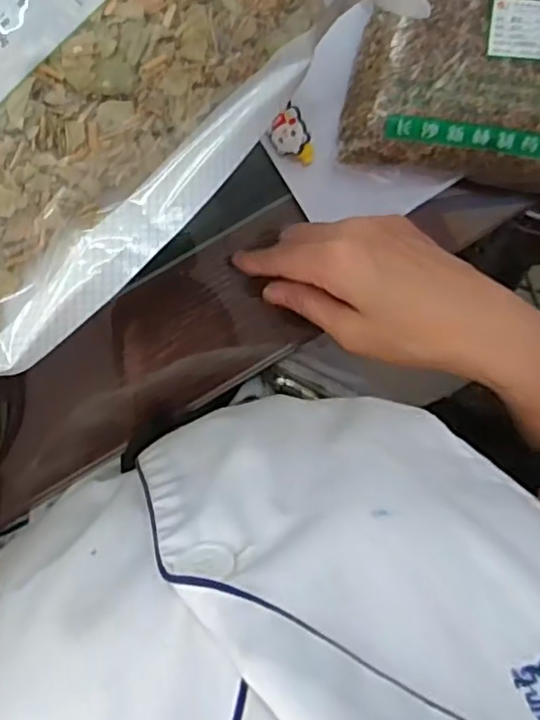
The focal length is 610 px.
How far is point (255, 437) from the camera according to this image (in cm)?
29.5

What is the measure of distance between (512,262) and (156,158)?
1204 mm

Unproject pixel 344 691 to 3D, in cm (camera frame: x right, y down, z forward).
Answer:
(1.4, 7.4, 18.4)

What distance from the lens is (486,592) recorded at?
217 millimetres

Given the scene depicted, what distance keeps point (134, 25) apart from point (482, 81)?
9.13 inches

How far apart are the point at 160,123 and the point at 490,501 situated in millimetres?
177

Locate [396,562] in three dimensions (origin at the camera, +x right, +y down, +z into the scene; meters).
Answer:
(0.034, 0.054, 0.220)

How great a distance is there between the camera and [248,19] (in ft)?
0.690

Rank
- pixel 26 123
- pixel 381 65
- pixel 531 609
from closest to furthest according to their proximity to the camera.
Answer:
pixel 26 123, pixel 531 609, pixel 381 65

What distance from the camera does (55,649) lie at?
0.704 ft

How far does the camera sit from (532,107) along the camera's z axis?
352mm

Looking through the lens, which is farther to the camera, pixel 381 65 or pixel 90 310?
pixel 381 65

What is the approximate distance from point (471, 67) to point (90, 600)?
0.325 metres

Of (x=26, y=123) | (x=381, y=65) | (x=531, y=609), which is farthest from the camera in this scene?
(x=381, y=65)

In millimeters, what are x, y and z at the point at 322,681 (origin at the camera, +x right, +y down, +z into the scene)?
(9, 73, 184)

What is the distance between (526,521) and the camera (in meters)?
0.245

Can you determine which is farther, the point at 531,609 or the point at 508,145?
the point at 508,145

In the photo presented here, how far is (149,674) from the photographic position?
207 mm

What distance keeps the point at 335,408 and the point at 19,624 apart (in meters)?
0.164

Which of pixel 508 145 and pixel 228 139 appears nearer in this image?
pixel 228 139

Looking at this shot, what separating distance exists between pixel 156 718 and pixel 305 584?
5.4 cm

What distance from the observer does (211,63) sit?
21.2 centimetres

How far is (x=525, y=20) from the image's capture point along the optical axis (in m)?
0.338
